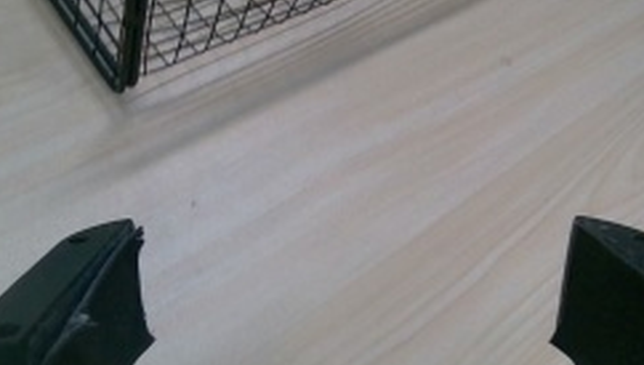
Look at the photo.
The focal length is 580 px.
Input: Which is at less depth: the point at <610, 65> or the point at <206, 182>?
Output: point at <206, 182>
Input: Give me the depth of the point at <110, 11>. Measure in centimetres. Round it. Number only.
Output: 22
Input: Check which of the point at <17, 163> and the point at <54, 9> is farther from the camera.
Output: point at <54, 9>
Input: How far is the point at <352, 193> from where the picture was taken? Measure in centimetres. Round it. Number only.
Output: 22
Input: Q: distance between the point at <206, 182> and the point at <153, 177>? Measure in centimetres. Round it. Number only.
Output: 2
